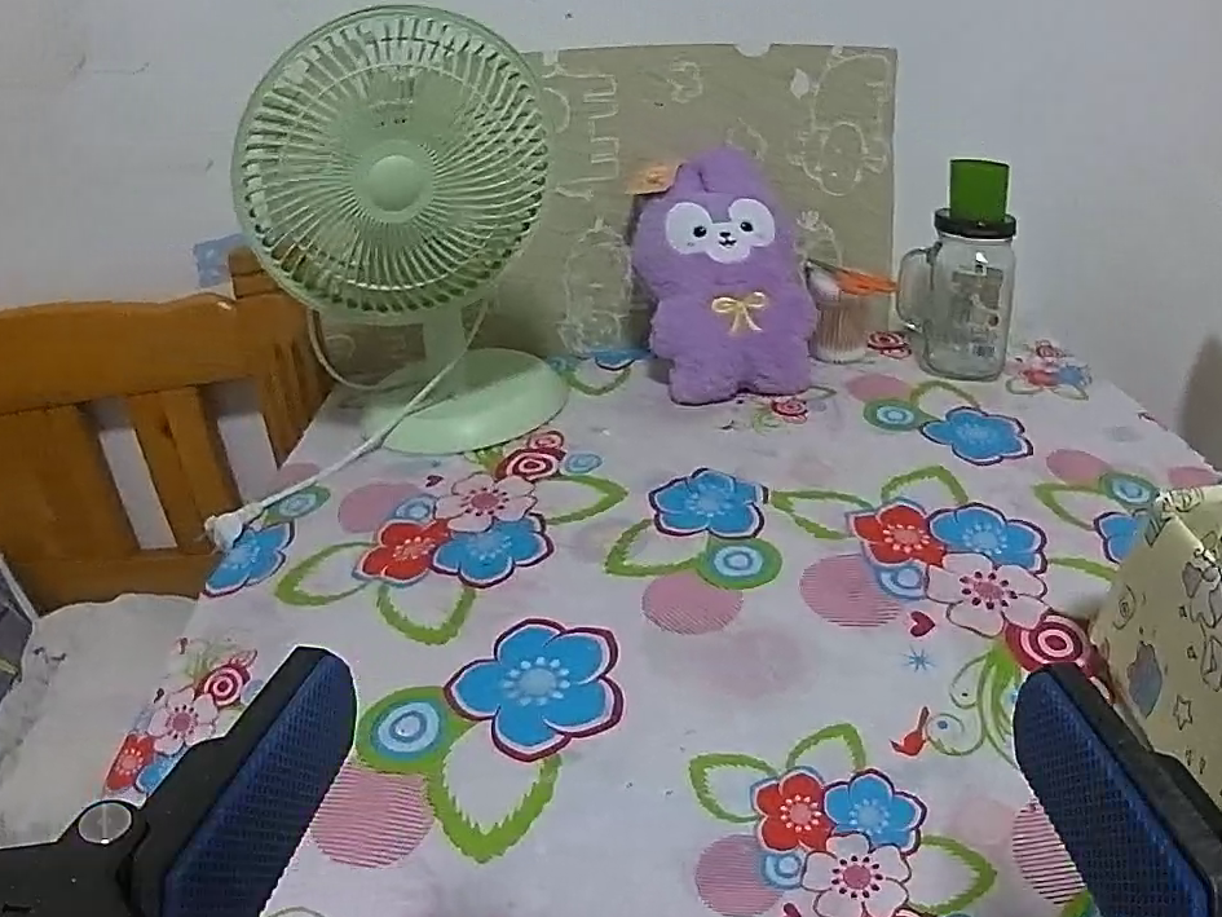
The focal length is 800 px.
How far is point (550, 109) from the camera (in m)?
0.660
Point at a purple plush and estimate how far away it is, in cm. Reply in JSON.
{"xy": [718, 263], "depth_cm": 62.4}
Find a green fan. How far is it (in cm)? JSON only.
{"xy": [395, 145], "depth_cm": 44.1}
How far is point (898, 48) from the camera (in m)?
0.669
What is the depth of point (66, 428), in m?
0.671
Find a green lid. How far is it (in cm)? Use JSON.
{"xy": [976, 180], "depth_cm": 59.9}
